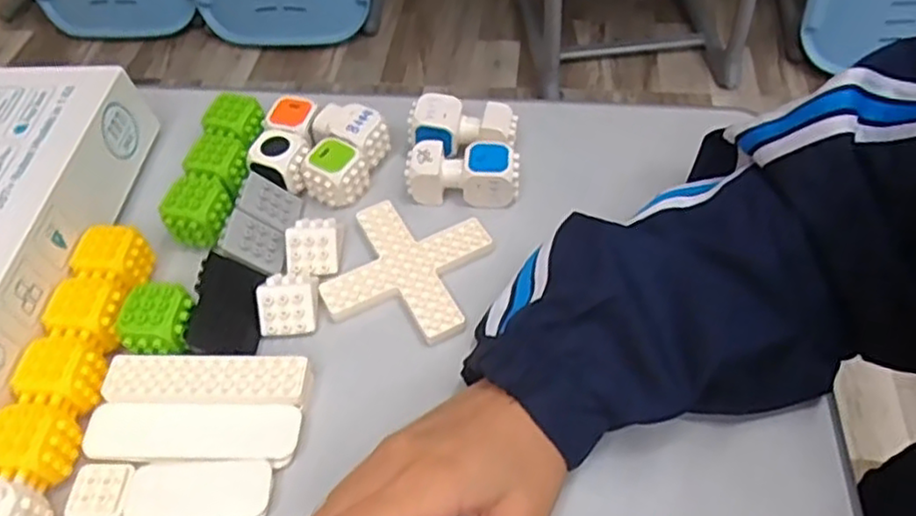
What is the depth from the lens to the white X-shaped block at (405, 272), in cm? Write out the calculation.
Edge pixels: (320, 284), (466, 320)
Physical size across the line of sight: about 8.8 cm
Apparent size = sqrt((466 - 320)^2 + (320 - 284)^2) = 150 px
Focal length: about 700 px
Depth = focal length * physical size / apparent size = 700 * 8.8 / 150 = 41.1 cm
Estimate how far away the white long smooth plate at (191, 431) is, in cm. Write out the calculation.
Edge pixels: (84, 431), (300, 431)
Physical size across the line of sight: about 10.7 cm
Apparent size = 300 - 84 = 216 px
Depth = focal length * physical size / apparent size = 700 * 10.7 / 216 = 34.7 cm
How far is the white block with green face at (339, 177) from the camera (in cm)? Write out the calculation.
Edge pixels: (335, 137), (335, 208)
Physical size across the line of sight: about 4.5 cm
Apparent size = 208 - 137 = 71 px
Depth = focal length * physical size / apparent size = 700 * 4.5 / 71 = 44.4 cm
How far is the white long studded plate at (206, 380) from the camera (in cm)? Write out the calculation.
Edge pixels: (105, 377), (311, 381)
Physical size across the line of sight: about 10.6 cm
Apparent size = sqrt((311 - 105)^2 + (381 - 377)^2) = 206 px
Depth = focal length * physical size / apparent size = 700 * 10.6 / 206 = 36.0 cm
